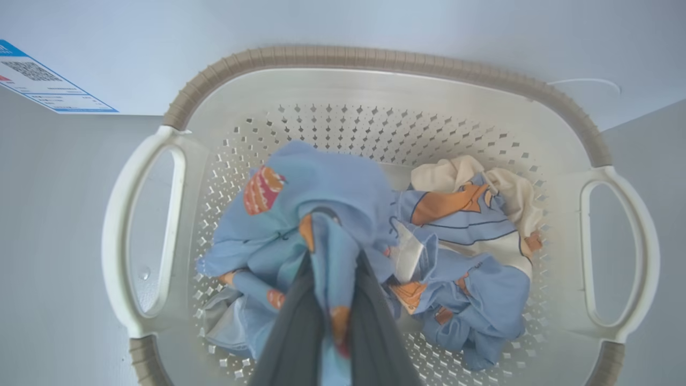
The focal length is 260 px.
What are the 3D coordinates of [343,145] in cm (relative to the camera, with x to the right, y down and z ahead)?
(0.1, -4.4, 26.7)

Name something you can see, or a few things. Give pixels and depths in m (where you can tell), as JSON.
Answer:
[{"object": "basket", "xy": [375, 59], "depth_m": 0.167}, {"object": "blue bear-print clothes", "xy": [343, 182]}]

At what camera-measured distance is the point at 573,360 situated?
0.514 feet

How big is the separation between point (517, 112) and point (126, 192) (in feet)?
0.823

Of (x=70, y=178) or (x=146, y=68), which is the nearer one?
(x=146, y=68)

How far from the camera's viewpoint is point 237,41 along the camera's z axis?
0.510ft

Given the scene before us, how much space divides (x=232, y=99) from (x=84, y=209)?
24.5 centimetres

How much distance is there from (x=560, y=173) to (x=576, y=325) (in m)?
0.103

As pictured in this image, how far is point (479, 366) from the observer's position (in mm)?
189

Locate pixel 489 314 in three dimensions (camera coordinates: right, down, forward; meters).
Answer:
(0.102, 0.088, 0.180)

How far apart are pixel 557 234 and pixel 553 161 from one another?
0.054m

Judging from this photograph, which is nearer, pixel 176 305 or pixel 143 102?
pixel 176 305

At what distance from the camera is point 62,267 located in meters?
0.262

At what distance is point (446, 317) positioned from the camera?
196mm

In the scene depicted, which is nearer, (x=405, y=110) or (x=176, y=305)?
(x=176, y=305)

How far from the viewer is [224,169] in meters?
0.206

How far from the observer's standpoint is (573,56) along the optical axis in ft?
0.544

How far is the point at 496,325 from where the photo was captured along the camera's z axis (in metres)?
0.178
